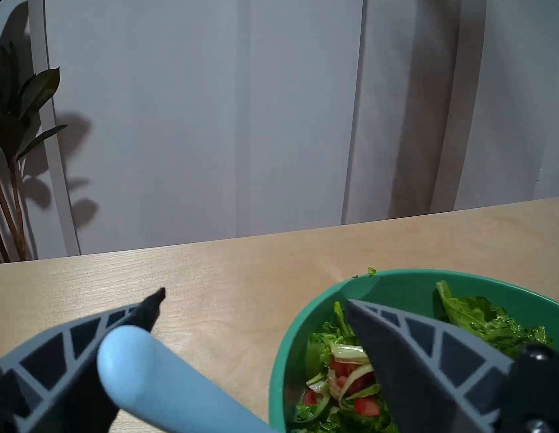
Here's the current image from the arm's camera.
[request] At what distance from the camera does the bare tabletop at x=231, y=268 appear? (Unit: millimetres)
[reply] 387 millimetres or so.
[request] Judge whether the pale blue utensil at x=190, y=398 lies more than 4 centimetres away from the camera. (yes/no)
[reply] yes
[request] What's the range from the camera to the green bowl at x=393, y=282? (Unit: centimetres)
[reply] That's 24.6 centimetres.
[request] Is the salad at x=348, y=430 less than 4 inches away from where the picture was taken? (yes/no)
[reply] no
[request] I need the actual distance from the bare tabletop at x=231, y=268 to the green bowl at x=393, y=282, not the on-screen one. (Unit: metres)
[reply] That's roughly 0.201 metres.
